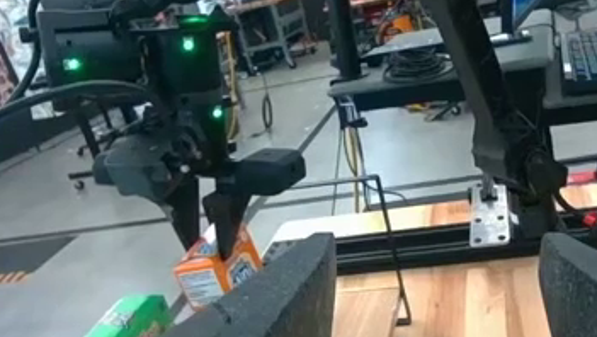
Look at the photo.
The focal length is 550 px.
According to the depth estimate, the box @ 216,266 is 0.5 metres from the camera.
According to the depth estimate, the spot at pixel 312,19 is 5.8 metres from the camera.
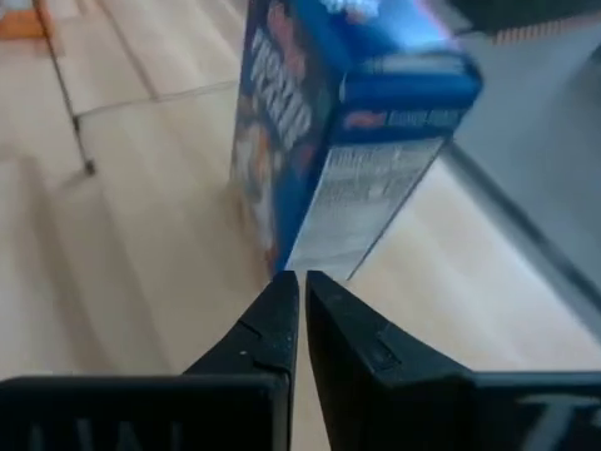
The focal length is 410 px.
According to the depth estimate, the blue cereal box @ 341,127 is 0.1 metres from the camera.
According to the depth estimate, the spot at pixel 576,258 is 1.5 metres from the camera.
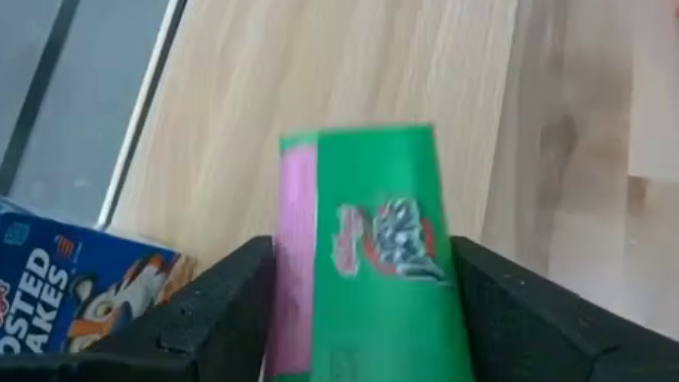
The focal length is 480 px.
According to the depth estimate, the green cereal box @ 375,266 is 0.1 metres from the camera.
